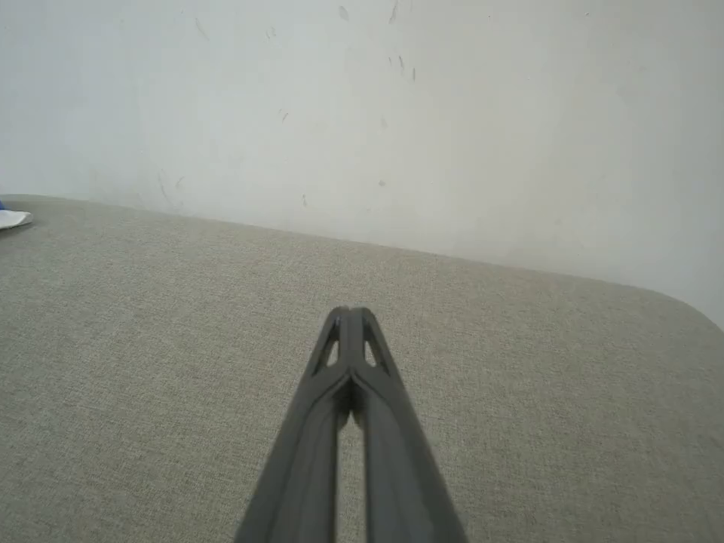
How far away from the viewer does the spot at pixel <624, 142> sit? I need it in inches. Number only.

18.6

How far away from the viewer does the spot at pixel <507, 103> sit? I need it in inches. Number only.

18.6

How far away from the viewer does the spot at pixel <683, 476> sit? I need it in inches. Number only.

9.5

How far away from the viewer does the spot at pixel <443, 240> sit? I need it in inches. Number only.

23.4

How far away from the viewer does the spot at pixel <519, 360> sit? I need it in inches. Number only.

12.2

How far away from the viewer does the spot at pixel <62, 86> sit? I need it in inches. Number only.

22.3

